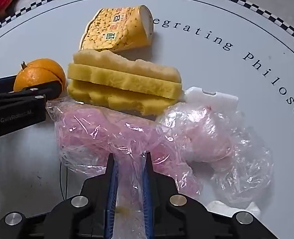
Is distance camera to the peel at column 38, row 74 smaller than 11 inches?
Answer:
Yes
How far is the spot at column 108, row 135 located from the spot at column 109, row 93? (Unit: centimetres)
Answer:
6.7 centimetres
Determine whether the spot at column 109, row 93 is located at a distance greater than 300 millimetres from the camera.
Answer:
No
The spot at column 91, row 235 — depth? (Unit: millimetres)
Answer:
66 millimetres
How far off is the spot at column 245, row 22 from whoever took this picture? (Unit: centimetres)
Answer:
28.3 centimetres
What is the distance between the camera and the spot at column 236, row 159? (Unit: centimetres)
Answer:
17.1 centimetres
